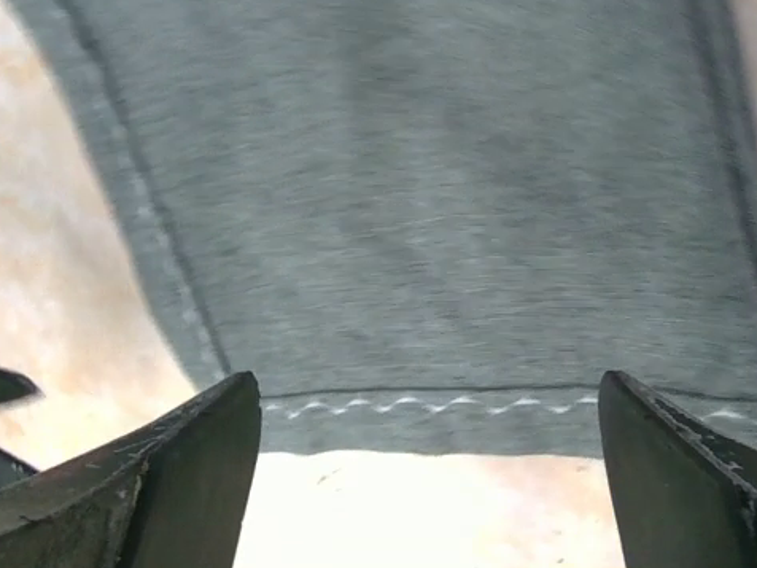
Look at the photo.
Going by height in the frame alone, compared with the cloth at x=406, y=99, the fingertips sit lower.
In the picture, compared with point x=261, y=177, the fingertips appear lower.
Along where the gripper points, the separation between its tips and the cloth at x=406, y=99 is 99 millimeters.
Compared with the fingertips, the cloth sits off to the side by 8 millimeters to the left.
